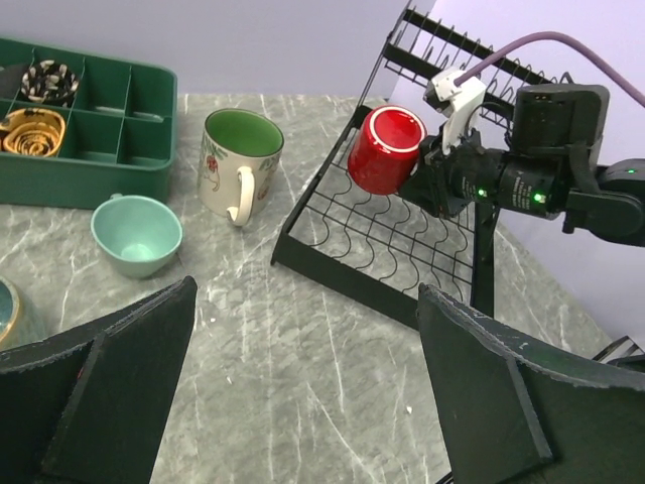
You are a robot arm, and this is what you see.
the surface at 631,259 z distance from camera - 0.629 m
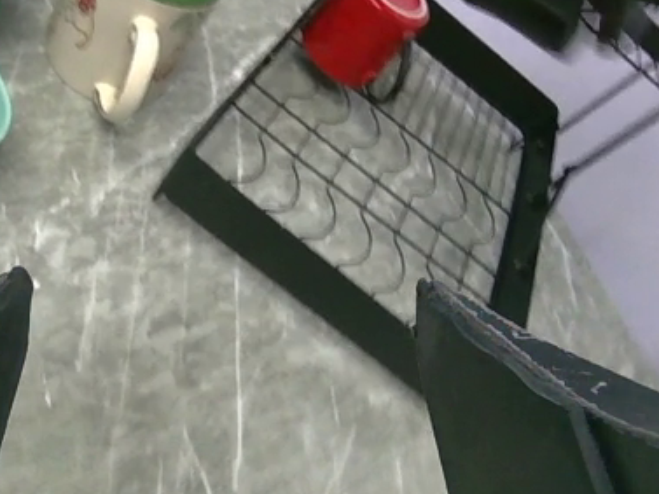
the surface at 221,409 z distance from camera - 0.437 m
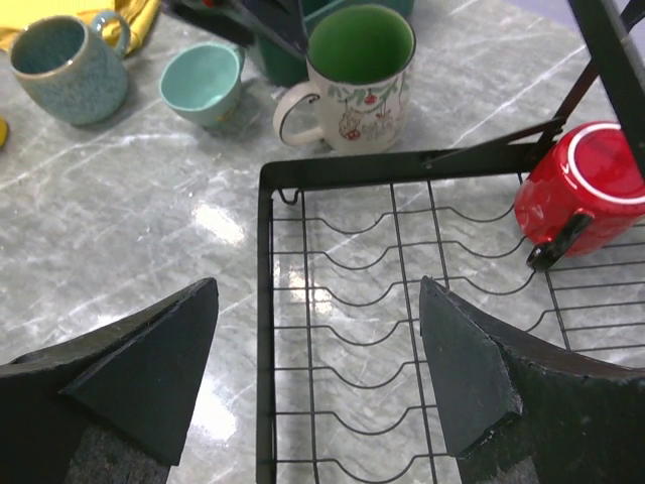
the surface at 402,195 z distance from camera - 0.416 m
